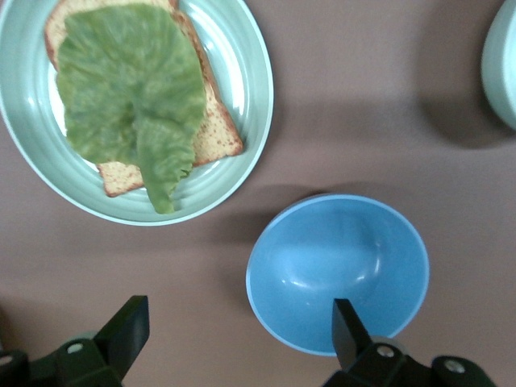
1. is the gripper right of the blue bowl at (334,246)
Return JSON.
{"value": false}
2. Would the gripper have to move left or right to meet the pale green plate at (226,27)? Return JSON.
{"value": "left"}
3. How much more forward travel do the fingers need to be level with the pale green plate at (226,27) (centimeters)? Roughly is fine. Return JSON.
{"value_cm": 7}
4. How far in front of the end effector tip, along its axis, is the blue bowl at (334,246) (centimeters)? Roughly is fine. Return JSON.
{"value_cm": 12}
